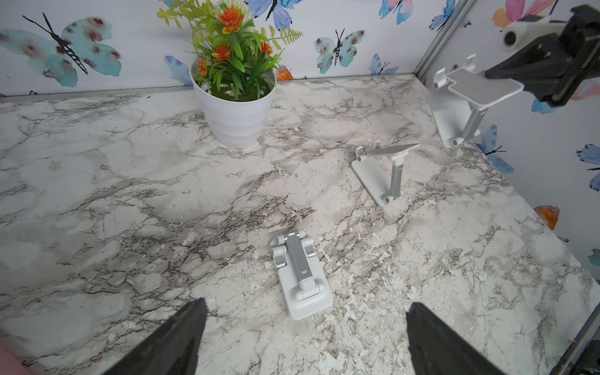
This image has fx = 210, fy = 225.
- measured fingertip distance to the partly phone stand at (305, 287): 20.3 centimetres.
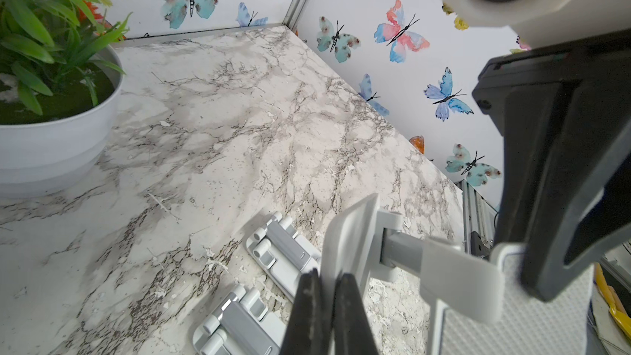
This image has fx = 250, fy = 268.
- measured fingertip distance to the plant pot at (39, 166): 24.2 centimetres.
